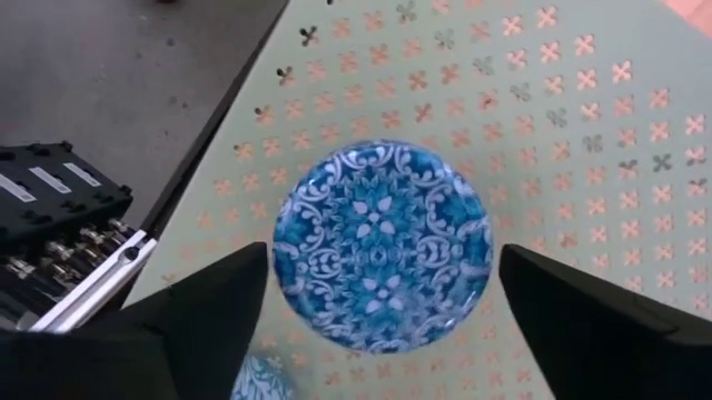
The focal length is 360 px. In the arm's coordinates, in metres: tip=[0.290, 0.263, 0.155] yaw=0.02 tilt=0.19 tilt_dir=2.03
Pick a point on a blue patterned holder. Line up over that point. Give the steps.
Blue patterned holder: pixel (379, 245)
Going straight down, the gripper lands at: (389, 259)
Gap right in the picture ≈ -0.003 m
Gap up in the picture ≈ 0.008 m
Picture right, in the arm's axes = (cos(yaw), sin(yaw)) = (cos(0.02), sin(0.02)) = (1.000, 0.020)
Picture up, in the arm's axes = (-sin(yaw), cos(yaw)) = (-0.020, 1.000)
Move = gap right × picture right + gap up × picture up = -0.003 × (1.000, 0.020) + 0.008 × (-0.020, 1.000) = (-0.003, 0.008) m
Goal = tip + move = (0.290, 0.263) + (-0.003, 0.008) = (0.287, 0.271) m
Length of the move = √((-0.003)² + 0.008²) = 0.009 m
Lined up already (within 0.02 m)? 0.009 < 0.02, so yes
